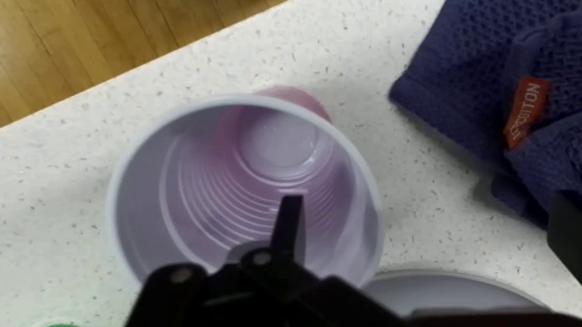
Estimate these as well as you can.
Q1. Before the grasp: does the red tag at pixel (526, 110) fit within a 2.7 cm grip aperture? Yes or no?
A1. yes

